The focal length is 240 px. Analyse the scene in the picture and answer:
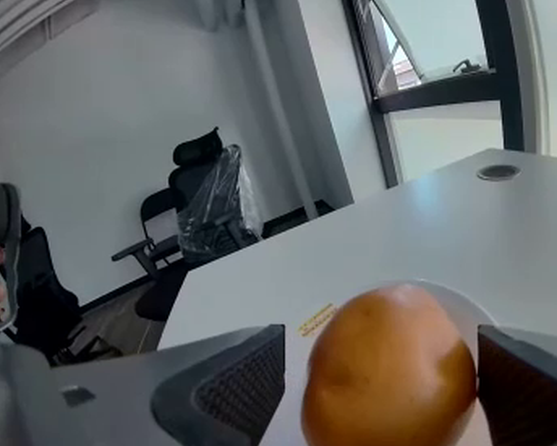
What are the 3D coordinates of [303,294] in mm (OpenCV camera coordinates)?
(22, 68, 235)

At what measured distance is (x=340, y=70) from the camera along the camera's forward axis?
1.19 metres

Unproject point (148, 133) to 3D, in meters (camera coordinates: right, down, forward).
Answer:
(-1.223, -0.764, 2.217)

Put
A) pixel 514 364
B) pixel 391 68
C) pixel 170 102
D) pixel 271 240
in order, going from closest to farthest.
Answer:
pixel 514 364 < pixel 271 240 < pixel 391 68 < pixel 170 102

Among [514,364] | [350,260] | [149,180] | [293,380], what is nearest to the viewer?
[514,364]

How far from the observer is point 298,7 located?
42.88 inches

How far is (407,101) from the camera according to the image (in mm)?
955

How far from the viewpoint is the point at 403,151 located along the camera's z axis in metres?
1.26

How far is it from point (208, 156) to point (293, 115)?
90.7cm

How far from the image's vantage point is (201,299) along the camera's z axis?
1.014 ft

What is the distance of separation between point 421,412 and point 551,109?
2.767 feet

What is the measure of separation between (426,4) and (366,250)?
1.26m

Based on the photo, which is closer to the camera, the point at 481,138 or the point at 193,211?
the point at 481,138

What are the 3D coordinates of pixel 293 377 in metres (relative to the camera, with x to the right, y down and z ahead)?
(0.004, 0.105, 0.159)

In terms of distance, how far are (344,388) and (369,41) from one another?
1.55 metres

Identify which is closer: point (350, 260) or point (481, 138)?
point (350, 260)

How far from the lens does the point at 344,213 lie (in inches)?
14.04

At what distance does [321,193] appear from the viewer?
2.35 m

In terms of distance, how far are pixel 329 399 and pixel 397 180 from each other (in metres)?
1.55

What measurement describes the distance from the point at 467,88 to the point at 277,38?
1.79 metres

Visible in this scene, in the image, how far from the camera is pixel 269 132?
7.544ft

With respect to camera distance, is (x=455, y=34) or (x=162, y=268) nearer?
(x=455, y=34)

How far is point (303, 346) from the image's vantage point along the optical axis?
17.8 centimetres
